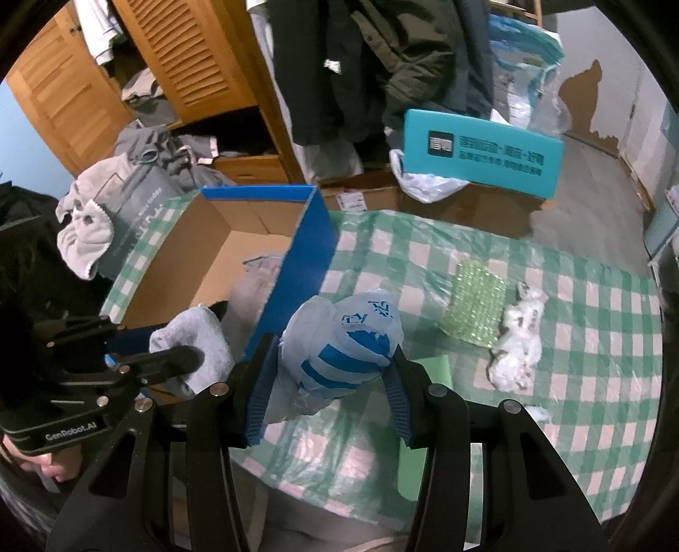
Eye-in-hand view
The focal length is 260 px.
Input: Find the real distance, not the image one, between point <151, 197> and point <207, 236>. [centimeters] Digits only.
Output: 35.3
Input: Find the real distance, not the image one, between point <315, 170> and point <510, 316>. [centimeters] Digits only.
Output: 71.3
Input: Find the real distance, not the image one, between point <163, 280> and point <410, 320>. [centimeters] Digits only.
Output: 36.2
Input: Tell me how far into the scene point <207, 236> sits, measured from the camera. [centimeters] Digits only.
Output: 42.3
